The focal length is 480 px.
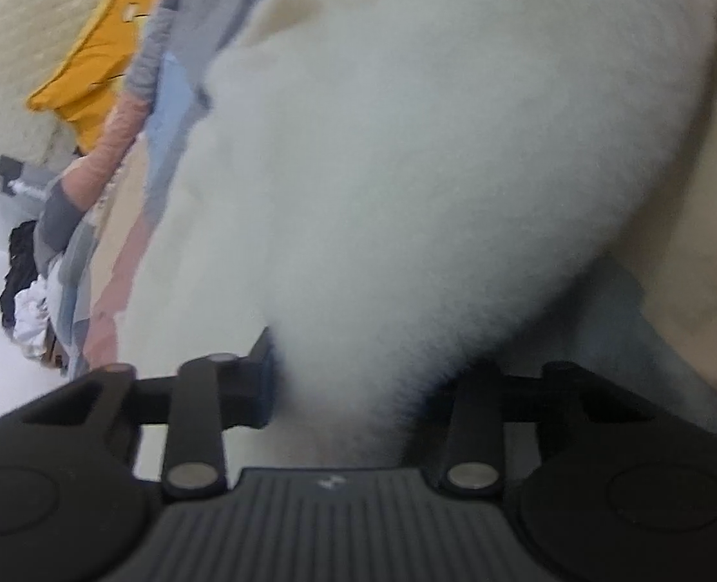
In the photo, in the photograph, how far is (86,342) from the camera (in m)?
0.658

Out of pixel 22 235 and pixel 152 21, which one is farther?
pixel 22 235

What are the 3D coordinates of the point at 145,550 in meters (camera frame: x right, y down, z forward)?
(-0.024, 0.031, 0.046)

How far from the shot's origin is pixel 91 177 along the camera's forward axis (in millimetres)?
764

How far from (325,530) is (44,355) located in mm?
1567

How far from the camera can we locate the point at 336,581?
45mm

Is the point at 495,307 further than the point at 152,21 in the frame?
No

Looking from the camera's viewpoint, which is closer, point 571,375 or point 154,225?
point 571,375

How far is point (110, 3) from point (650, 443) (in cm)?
121.7

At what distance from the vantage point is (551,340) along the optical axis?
0.130 m

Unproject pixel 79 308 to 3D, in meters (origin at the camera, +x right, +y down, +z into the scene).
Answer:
(-0.518, 0.048, 0.783)

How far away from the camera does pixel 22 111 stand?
3.443 ft

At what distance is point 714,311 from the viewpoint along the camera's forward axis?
96mm

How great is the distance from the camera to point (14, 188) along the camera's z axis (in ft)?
4.130

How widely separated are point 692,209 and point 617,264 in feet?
0.088

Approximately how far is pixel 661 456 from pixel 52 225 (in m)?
1.027

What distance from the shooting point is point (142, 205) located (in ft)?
2.037

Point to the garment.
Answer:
(456,116)
